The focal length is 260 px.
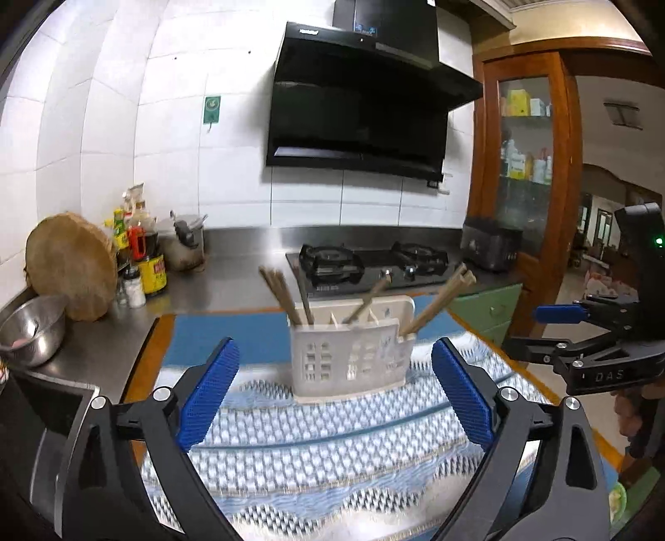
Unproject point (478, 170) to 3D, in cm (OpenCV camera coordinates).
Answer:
(87.3, -60.5, 131.1)

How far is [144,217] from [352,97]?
3.064 feet

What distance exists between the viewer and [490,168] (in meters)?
1.251

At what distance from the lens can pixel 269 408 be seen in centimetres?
33.8

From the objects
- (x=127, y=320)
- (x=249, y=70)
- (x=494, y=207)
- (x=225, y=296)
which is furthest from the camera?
(x=494, y=207)

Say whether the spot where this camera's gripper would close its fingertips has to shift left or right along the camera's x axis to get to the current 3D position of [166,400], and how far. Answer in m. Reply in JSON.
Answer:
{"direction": "left", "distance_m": 0.054}

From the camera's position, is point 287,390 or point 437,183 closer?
point 287,390

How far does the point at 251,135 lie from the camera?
942 millimetres

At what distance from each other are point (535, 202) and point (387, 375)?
128.3 centimetres

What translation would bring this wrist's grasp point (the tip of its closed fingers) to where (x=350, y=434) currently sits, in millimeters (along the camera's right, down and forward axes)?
(22, 196, 175)

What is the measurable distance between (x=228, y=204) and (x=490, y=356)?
1080mm

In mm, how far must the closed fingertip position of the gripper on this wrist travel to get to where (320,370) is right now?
238

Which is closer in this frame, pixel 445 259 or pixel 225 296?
pixel 225 296

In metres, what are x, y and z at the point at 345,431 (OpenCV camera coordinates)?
(0.014, 0.228, 0.310)

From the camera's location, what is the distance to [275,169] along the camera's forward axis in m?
1.031

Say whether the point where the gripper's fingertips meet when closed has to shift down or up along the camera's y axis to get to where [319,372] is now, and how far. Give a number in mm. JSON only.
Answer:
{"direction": "down", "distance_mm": 111}

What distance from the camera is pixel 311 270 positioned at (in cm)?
92.5

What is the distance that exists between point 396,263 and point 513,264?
62.4cm

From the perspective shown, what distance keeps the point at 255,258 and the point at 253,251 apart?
7.2cm

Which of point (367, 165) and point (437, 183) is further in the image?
point (437, 183)

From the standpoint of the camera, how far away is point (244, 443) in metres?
0.271

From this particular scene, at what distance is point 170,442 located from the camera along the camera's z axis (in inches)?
1.86

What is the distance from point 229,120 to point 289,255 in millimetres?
658

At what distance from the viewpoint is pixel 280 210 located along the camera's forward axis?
3.626 feet

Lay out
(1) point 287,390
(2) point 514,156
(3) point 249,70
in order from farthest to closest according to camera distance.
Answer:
(2) point 514,156
(3) point 249,70
(1) point 287,390

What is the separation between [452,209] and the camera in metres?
1.403

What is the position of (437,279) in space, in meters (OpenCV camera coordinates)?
(0.399, 0.040, 0.952)
